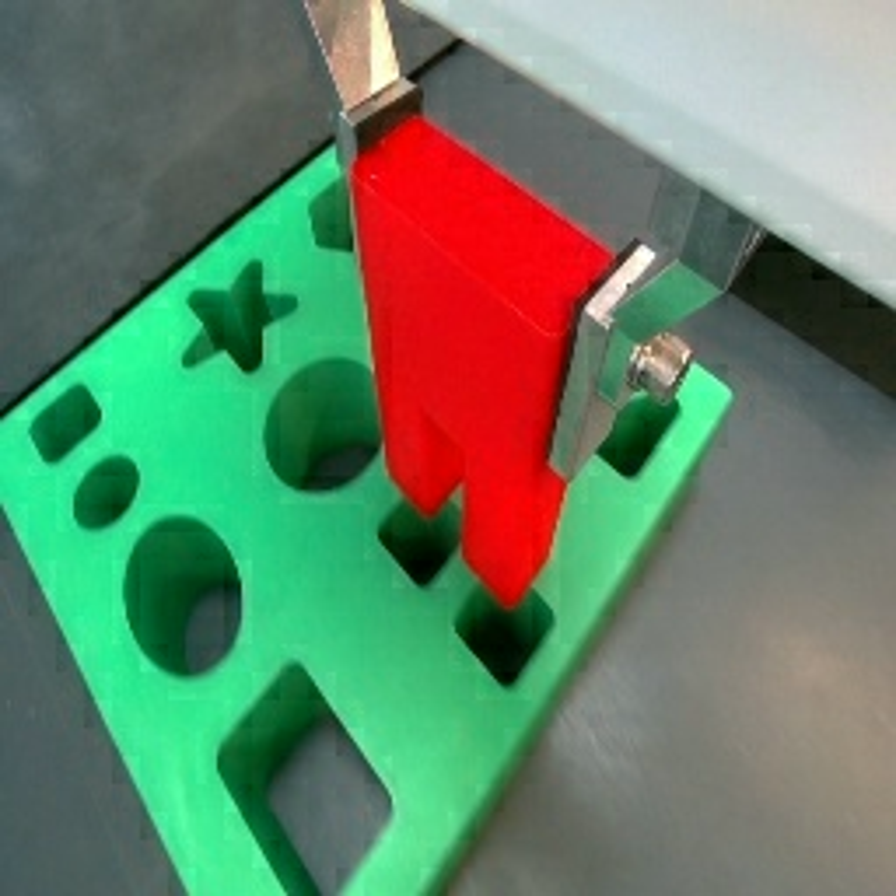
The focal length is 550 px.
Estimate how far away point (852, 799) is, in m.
0.201
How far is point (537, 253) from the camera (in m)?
0.118
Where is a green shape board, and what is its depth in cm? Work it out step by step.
Pixel: (183, 453)
Edges: (43, 390), (554, 695)
Size in pixels = sqrt((554 - 43)^2 + (695 - 390)^2) = 595 px
True size: about 24.1 cm
Distance = focal length * true size / size in pixels = 550 * 24.1 / 595 = 22.3 cm
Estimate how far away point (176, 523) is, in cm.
21.7
